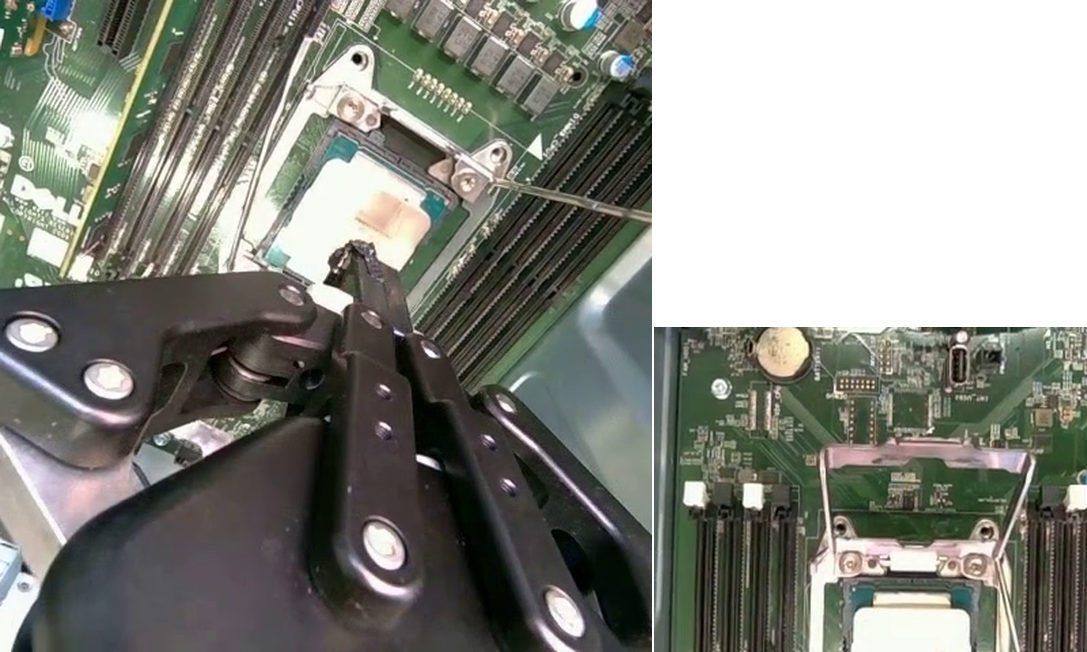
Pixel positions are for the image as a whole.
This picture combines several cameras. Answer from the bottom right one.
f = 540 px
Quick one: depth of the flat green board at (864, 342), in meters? 0.207 meters or so.
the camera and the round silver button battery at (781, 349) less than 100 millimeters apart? No
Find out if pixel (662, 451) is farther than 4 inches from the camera Yes
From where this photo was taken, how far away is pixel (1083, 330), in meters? Somewhere near 0.206 meters.
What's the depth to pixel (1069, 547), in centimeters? Roughly 20.3 centimeters from the viewpoint.
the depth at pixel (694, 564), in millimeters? Pixel (694, 564) sits about 207 millimeters away.
